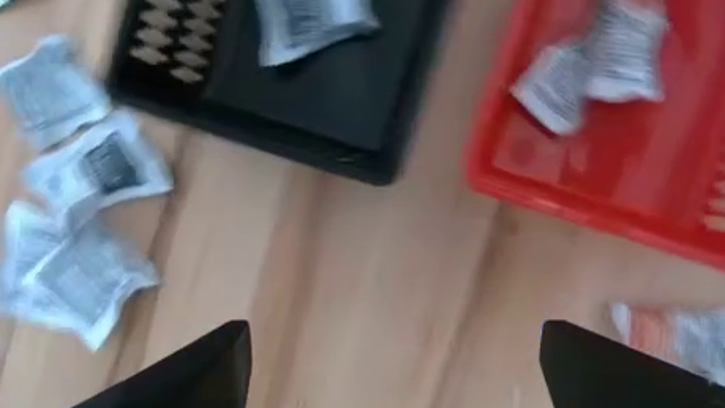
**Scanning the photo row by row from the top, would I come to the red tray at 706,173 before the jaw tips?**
Yes.

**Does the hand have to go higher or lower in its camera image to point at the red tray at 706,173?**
It's up.

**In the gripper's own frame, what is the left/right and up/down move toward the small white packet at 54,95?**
Go 153 mm left and 45 mm up.

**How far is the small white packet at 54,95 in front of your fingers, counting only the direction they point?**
Roughly 156 mm ahead of the tips.

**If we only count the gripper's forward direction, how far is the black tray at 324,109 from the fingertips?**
Around 137 mm to go.

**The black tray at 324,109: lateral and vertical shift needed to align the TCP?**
24 mm left and 40 mm up, roughly.

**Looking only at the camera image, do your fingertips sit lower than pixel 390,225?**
Yes.

